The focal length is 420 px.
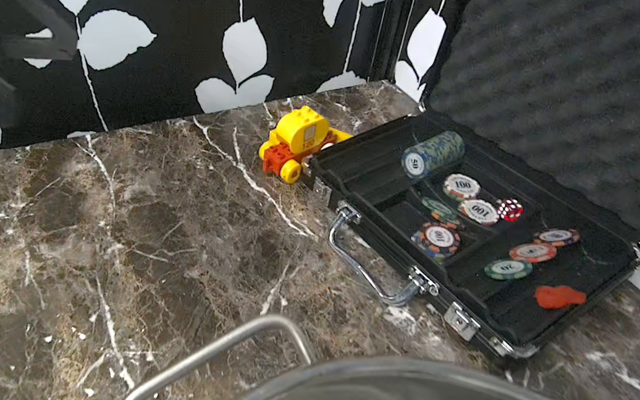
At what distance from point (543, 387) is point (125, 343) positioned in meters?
0.368

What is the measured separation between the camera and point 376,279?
0.455 metres

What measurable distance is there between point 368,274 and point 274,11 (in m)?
0.416

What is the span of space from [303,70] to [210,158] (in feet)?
0.875

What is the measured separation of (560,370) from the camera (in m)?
0.416

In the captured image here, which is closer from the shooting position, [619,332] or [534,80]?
[619,332]

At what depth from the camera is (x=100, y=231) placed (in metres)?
0.436

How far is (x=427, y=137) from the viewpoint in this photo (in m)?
0.614

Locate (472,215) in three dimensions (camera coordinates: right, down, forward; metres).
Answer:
(0.165, 0.019, 0.527)

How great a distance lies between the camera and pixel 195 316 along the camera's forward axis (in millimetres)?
382

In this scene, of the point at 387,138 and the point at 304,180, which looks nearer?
the point at 304,180

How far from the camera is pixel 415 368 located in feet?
0.655

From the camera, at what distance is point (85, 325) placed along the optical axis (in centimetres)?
35.3

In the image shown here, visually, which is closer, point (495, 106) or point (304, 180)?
point (304, 180)

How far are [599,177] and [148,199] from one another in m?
0.492

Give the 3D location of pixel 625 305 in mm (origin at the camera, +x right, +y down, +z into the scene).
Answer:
(290, 99, 485)

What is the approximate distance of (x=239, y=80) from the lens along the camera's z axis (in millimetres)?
693

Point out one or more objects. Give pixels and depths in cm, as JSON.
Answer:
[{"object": "pot", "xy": [408, 368], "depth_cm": 19.9}]
